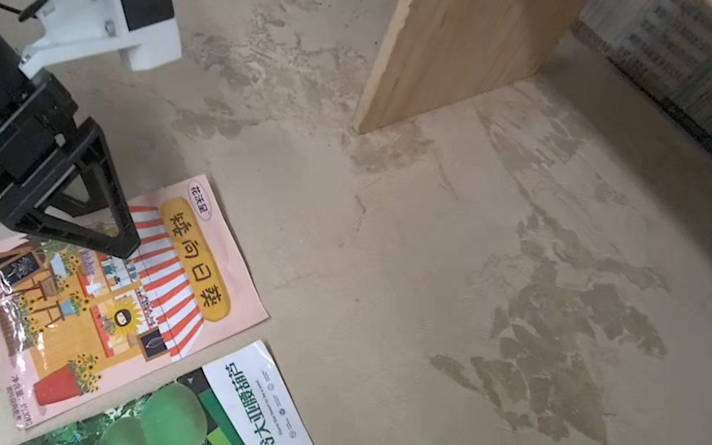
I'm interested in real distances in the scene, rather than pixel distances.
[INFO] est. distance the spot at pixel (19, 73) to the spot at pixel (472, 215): 33.9 cm
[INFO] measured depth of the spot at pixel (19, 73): 20.9 cm
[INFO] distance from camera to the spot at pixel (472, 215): 43.2 cm
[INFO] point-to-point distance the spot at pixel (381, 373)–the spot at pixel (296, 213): 12.8 cm
